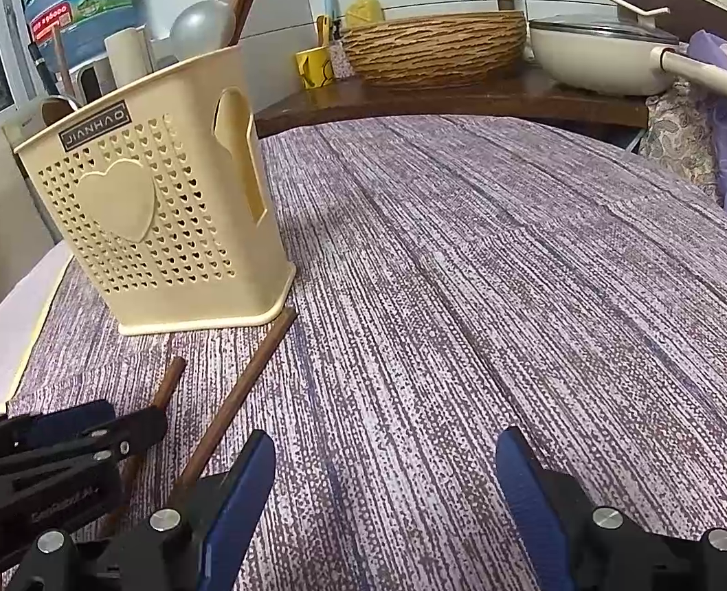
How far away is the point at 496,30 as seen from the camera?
2.002ft

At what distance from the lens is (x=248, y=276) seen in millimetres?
229

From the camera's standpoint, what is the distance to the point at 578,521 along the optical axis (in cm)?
6.7

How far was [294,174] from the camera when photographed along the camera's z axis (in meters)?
0.437

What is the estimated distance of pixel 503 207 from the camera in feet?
0.991

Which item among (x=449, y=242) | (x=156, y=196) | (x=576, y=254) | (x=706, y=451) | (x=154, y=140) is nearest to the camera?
(x=706, y=451)

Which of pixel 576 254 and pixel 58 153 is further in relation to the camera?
pixel 576 254

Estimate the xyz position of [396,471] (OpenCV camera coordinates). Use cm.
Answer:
(1.2, 6.8, 15.4)

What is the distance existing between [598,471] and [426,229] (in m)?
0.202

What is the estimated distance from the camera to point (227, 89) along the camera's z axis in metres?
0.186

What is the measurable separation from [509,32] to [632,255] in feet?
1.998

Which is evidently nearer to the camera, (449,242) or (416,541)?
(416,541)

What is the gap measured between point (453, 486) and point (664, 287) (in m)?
0.173

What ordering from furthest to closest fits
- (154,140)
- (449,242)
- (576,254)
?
(449,242), (576,254), (154,140)

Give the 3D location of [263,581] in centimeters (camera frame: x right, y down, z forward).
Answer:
(-3.8, 10.3, 12.5)

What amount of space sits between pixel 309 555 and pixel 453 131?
1.518 feet

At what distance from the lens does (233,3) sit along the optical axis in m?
0.179

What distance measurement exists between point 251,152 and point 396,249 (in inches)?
4.49

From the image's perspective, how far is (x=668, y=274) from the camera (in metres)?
0.212

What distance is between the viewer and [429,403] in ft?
0.585

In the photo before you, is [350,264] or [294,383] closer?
[294,383]

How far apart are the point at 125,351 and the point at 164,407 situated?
2.97 inches

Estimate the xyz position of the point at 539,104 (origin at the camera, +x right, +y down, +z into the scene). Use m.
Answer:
(0.277, -0.312, 0.588)
